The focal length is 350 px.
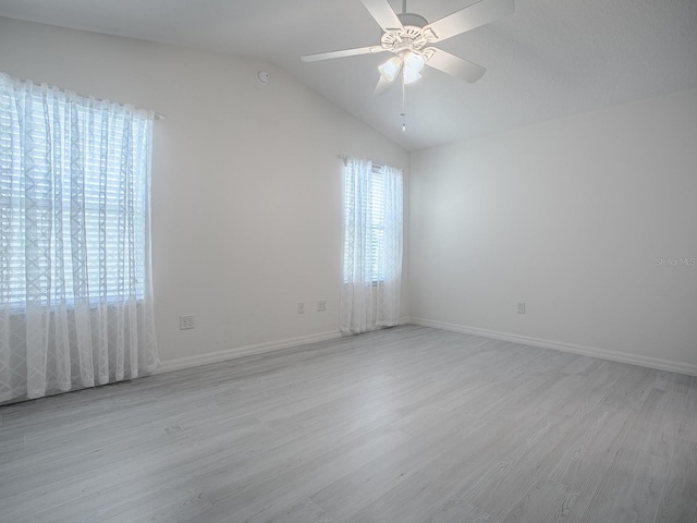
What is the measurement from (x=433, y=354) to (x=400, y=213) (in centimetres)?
202

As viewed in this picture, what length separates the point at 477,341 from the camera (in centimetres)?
405

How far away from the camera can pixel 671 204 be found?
310 cm

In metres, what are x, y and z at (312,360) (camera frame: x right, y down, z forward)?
(-0.34, 0.92, 3.31)

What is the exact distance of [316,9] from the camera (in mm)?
2623

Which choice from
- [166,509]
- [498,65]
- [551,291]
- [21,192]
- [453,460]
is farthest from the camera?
[551,291]

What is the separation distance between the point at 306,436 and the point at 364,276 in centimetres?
258

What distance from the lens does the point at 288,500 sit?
1433 millimetres

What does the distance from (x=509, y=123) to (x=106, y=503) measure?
14.8 feet

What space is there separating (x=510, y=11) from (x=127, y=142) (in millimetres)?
2657

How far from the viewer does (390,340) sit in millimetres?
4090

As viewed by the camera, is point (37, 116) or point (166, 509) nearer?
point (166, 509)

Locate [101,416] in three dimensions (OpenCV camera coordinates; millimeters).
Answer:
(-1508, 949, 2158)

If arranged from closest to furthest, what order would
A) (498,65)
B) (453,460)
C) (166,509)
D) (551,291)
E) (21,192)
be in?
(166,509)
(453,460)
(21,192)
(498,65)
(551,291)

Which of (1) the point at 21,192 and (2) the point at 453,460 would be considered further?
(1) the point at 21,192

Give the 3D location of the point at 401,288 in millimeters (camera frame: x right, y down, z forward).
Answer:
(749, 378, 5004)

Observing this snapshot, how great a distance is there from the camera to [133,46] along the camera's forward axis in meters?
2.77

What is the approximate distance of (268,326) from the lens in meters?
3.61

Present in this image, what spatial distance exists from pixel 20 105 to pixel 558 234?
183 inches

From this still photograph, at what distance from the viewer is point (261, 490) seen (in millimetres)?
1490

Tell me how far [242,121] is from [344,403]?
2.70 meters

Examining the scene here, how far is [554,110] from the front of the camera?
3.57 metres

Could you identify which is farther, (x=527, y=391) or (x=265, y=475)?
(x=527, y=391)
